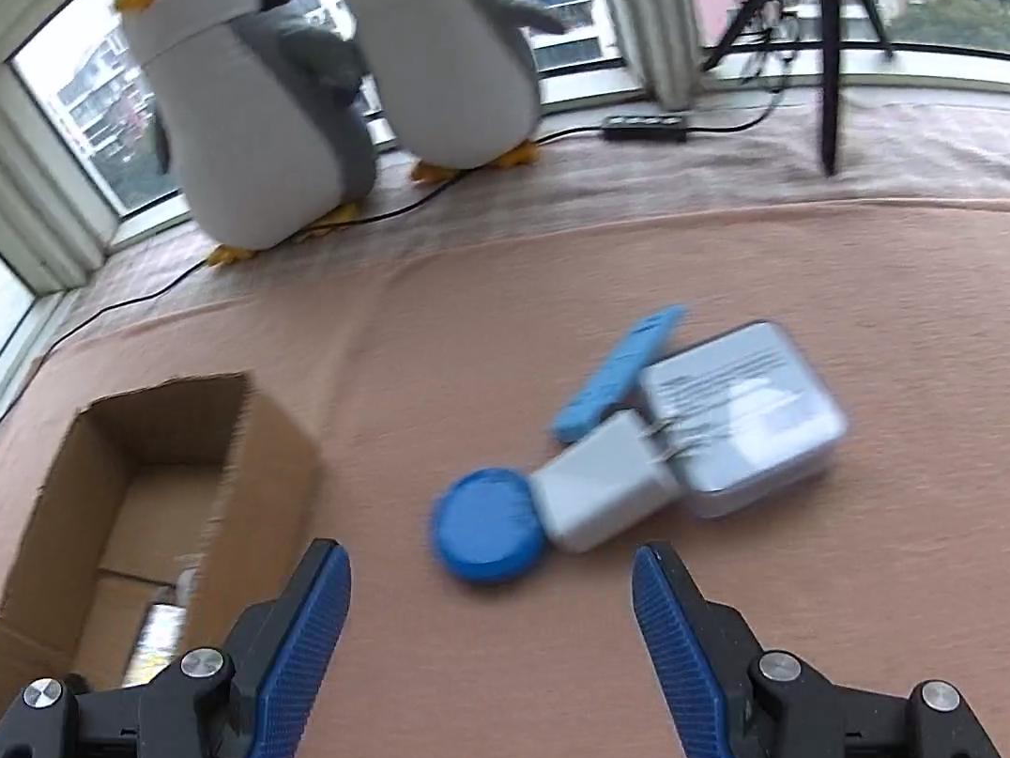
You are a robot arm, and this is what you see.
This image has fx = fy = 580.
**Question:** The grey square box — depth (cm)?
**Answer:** 20.8cm

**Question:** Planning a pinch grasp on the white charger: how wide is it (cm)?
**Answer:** 5.2cm

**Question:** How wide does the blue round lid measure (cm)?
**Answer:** 4.6cm

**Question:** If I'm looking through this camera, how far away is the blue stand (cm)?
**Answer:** 24.7cm

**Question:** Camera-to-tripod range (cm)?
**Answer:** 26.1cm

